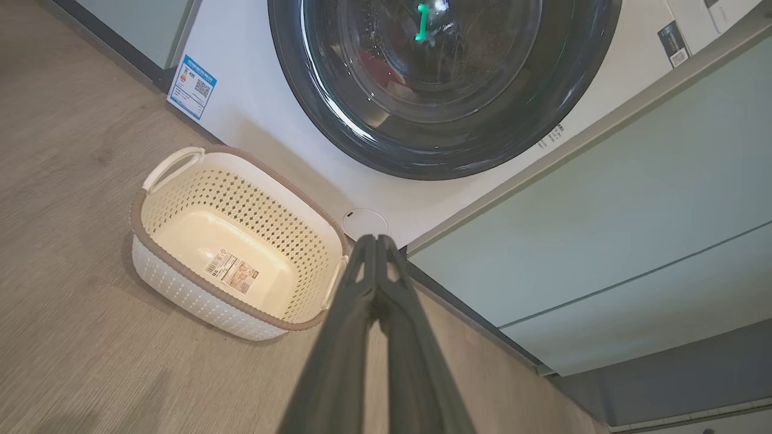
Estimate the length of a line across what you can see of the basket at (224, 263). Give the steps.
Physical size ≈ 25.7 cm
Opposite edges: (191, 313), (282, 178)
Size in pixels = √((282 − 191)² + (313 − 178)²) = 163 px
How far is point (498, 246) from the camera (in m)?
0.720
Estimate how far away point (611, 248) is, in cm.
67.1
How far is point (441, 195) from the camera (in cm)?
64.3
